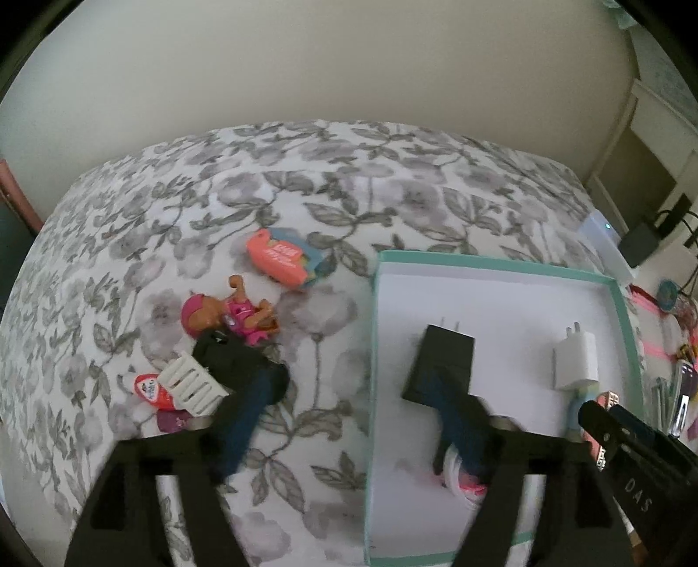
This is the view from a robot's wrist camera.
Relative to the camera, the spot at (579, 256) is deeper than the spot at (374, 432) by 8.1 cm.
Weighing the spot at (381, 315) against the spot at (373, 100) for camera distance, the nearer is the spot at (381, 315).
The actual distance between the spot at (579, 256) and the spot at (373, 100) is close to 39.5 cm.
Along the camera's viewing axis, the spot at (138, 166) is 38.2 cm out.
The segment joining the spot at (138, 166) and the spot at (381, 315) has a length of 54.9 cm.
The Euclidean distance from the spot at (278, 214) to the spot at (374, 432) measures 22.8 cm.
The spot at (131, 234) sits 26.1 cm from the camera.
